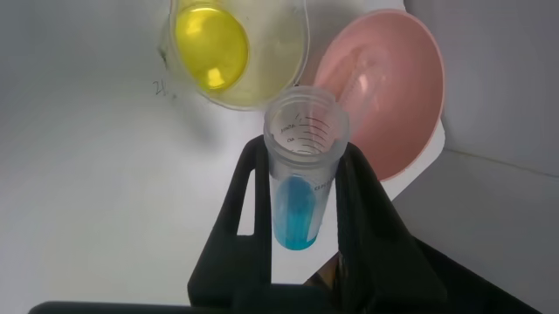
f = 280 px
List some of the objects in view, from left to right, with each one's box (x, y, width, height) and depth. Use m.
1. clear container: [159, 0, 150, 110]; 0.264 m
2. pink oval bowl: [314, 10, 131, 171]; 0.303 m

